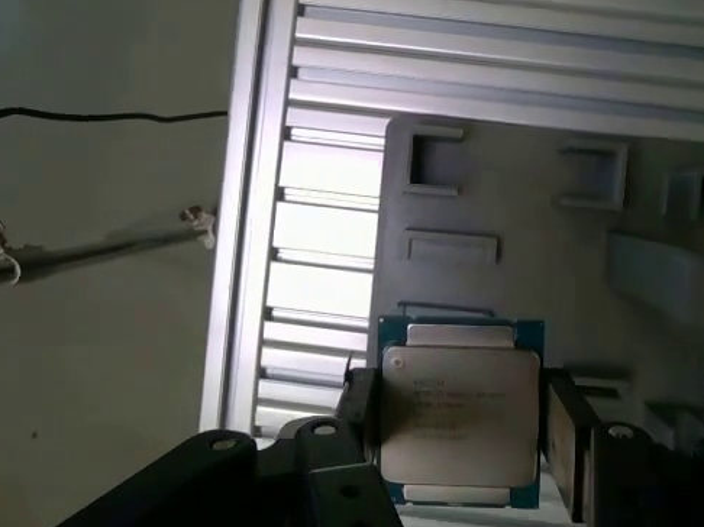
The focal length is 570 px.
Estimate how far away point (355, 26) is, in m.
0.366
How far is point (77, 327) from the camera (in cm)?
125.3
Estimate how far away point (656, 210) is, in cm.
35.8
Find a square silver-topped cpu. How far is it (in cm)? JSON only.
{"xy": [459, 406], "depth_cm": 15.5}
